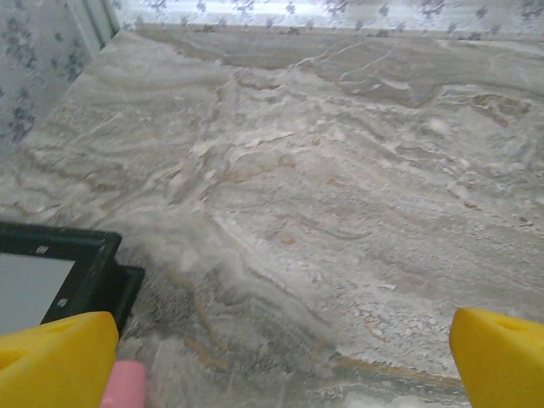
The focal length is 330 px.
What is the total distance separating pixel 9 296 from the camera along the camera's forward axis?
6.19 inches

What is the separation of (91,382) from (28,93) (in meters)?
0.389

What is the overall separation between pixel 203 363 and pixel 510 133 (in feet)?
0.988

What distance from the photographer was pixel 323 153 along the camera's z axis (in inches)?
10.77

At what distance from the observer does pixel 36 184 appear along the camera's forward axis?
0.259 metres

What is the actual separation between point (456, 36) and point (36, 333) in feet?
1.649

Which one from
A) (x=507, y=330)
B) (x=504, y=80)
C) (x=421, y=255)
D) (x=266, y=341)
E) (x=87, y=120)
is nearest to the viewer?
(x=507, y=330)

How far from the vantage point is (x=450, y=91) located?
32.5 cm

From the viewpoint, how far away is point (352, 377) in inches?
6.65

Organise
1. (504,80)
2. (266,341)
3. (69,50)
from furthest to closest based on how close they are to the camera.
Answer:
(69,50) > (504,80) > (266,341)

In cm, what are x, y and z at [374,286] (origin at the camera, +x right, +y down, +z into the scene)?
(5.9, 4.9, 20.0)

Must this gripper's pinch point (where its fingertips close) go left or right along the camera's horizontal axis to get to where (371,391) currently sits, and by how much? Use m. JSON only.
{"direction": "right", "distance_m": 0.046}

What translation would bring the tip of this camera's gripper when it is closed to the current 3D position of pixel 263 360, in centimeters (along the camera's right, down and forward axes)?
(-0.8, 4.7, 8.2)

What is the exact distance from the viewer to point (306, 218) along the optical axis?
0.764ft

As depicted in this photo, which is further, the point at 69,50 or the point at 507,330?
the point at 69,50

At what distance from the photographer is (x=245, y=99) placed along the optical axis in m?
0.323

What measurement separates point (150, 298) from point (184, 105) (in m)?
0.194

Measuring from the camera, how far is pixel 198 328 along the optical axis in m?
0.186

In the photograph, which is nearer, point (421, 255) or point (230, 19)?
point (421, 255)

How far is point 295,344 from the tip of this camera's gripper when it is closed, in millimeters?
96

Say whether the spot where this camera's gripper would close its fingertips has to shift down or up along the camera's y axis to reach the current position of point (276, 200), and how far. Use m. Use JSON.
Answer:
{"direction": "up", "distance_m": 0.038}

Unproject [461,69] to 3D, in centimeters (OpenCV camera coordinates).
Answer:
(19.7, -14.3, 35.0)

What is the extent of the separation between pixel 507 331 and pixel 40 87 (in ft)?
1.522

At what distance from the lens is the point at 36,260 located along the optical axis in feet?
0.554

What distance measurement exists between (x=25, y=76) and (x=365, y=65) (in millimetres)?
364

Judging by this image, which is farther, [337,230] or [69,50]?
[69,50]

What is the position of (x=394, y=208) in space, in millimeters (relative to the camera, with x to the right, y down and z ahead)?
(84, 3, 236)
